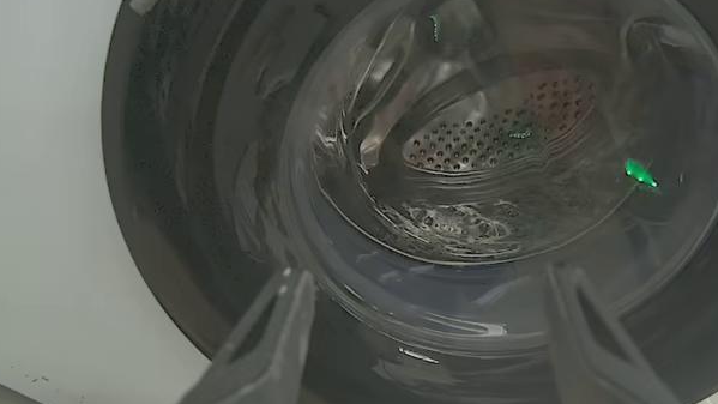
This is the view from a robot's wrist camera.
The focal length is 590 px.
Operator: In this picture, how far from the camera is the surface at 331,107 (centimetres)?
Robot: 41.2 centimetres or so.
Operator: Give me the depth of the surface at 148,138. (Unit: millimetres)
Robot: 373 millimetres from the camera.
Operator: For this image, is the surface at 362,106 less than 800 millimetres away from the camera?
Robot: Yep.
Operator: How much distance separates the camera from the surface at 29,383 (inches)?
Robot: Maybe 22.1 inches.
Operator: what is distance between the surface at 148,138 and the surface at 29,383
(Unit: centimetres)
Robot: Roughly 32.9 centimetres in a straight line.
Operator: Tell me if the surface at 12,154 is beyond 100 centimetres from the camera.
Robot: Nope.
